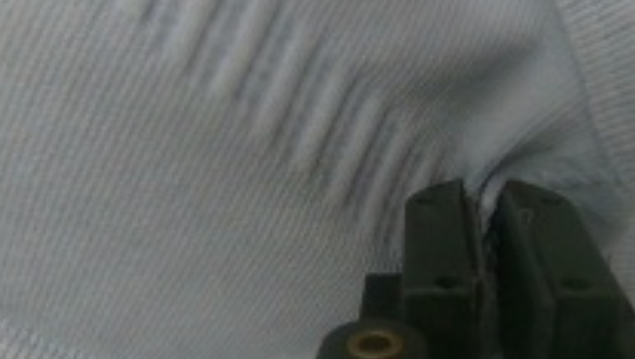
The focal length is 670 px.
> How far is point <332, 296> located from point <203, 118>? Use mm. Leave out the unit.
32
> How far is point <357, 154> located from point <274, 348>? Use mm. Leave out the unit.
33
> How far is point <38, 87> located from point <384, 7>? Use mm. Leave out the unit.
45
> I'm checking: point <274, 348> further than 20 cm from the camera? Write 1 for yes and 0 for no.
0
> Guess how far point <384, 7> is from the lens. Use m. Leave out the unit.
0.091
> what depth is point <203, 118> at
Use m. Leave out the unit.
0.090
